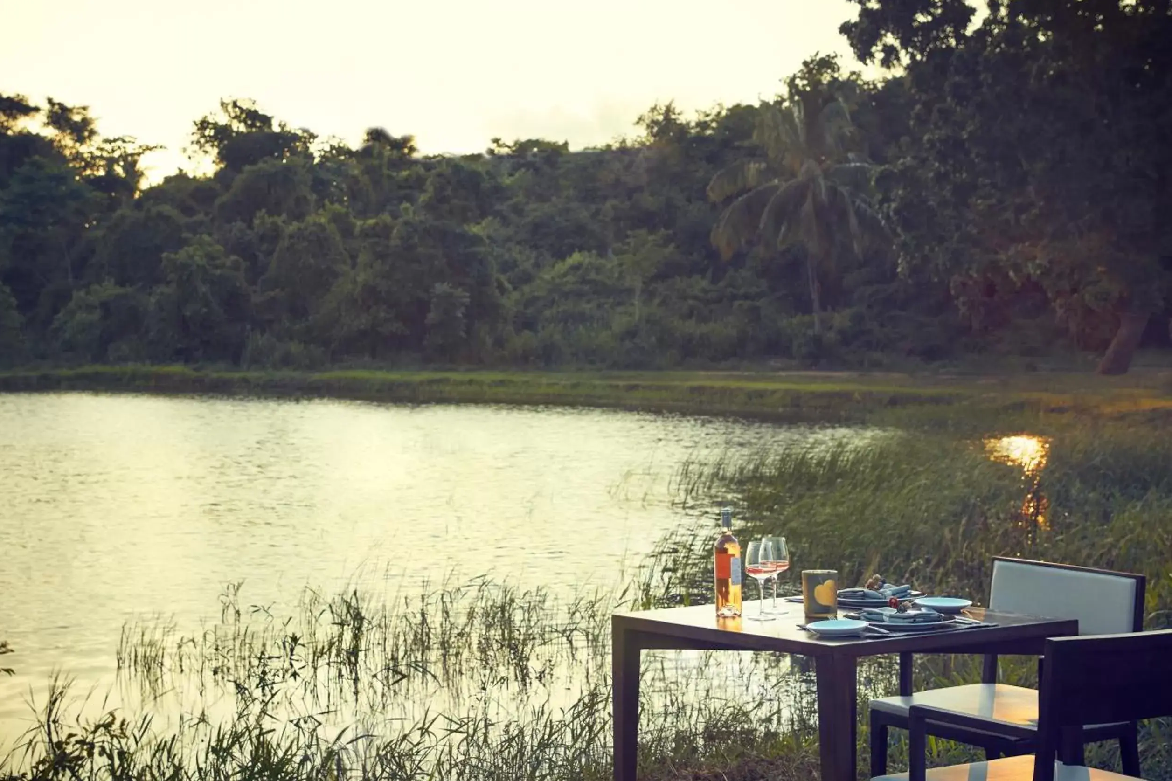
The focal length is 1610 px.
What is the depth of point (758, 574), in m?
4.297
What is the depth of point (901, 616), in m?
4.094
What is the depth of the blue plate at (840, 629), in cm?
396.9
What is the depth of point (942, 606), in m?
4.246
